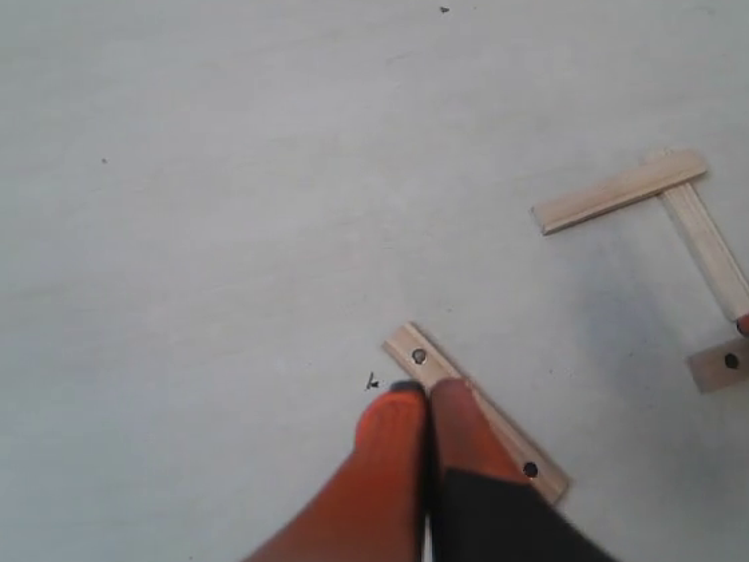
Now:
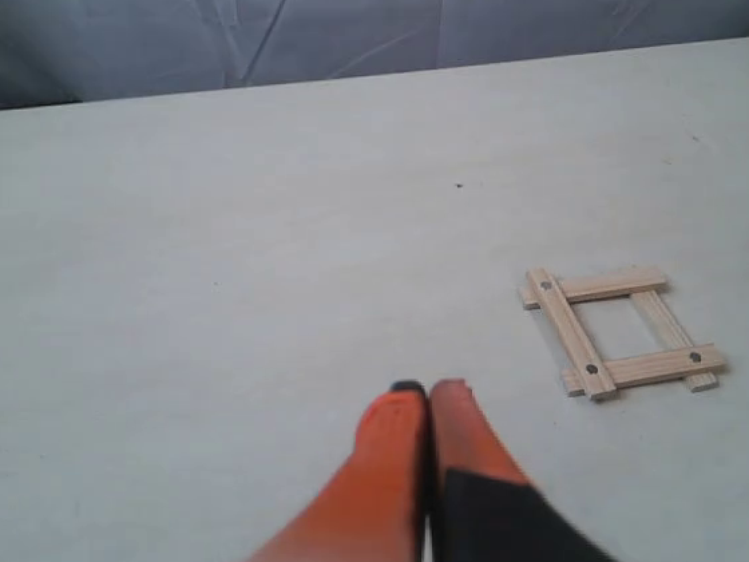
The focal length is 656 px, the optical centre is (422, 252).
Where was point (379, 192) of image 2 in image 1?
[336, 22]
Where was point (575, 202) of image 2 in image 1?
[597, 45]
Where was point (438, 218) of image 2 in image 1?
[418, 69]
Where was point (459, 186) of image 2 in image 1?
[442, 11]
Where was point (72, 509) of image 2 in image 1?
out of view
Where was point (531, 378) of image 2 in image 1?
[537, 312]
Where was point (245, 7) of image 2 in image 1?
out of view
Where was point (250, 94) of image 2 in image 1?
out of view
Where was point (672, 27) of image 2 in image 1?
out of view
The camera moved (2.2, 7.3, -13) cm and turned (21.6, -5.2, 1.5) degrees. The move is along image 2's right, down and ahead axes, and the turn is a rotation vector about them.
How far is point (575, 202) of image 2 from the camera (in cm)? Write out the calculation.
Same point in image 1: (597, 45)
Lens distortion: small
Corrected for the turn = (597, 45) rotated by (-21.6, 5.2, -1.5) degrees = (651, 292)
Shift in y = 292 - 202 = 90 px
Pixels from centre = 292 - 252 = 40 px
Depth = (focal length · move down - pixels from centre · move ahead) / shift = (656 · 7.3 - 40 · (-13)) / 90 = (4788.8 - (-520)) / 90 = 5308.8 / 90 = 59.0 cm
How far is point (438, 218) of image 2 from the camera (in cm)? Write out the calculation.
Same point in image 1: (418, 69)
Lens distortion: small
Corrected for the turn = (418, 69) rotated by (-21.6, 5.2, -1.5) degrees = (476, 320)
Shift in y = 320 - 218 = 102 px
Pixels from centre = 320 - 252 = 68 px
Depth = (focal length · move down - pixels from centre · move ahead) / shift = (656 · 7.3 - 68 · (-13)) / 102 = (4788.8 - (-884)) / 102 = 5672.8 / 102 = 55.6 cm
